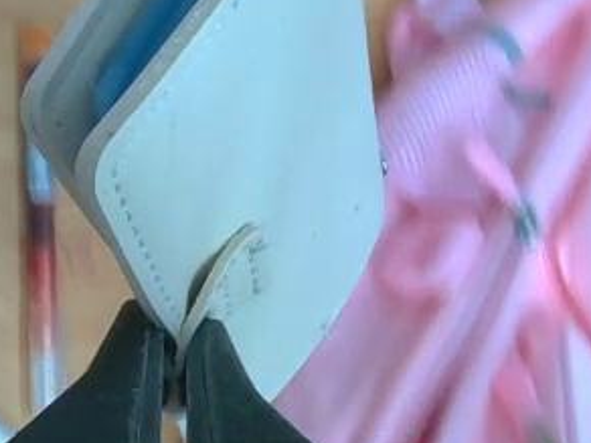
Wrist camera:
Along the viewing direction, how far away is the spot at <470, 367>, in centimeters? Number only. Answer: 34.4
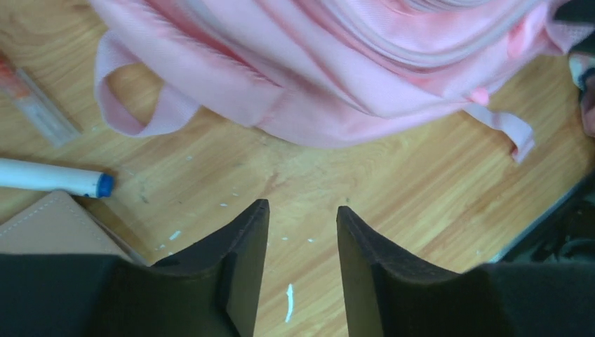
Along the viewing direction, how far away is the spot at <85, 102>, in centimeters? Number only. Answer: 17.7
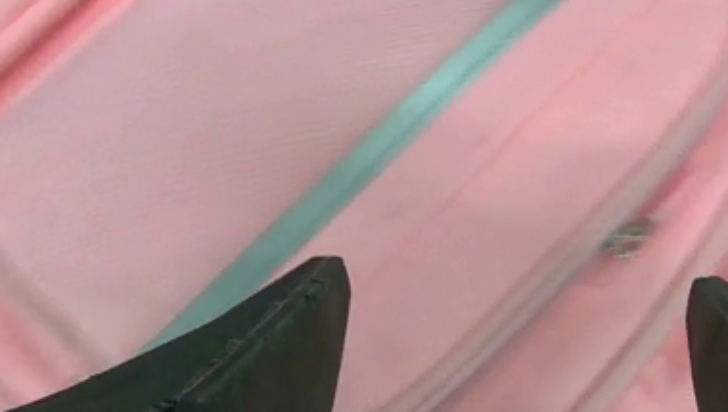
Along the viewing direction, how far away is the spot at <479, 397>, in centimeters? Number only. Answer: 22.1
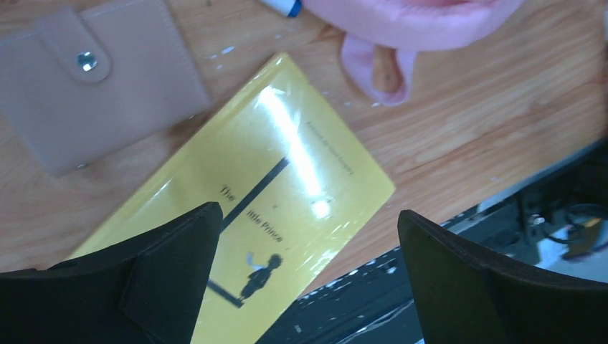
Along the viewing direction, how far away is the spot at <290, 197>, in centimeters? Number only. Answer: 23.8
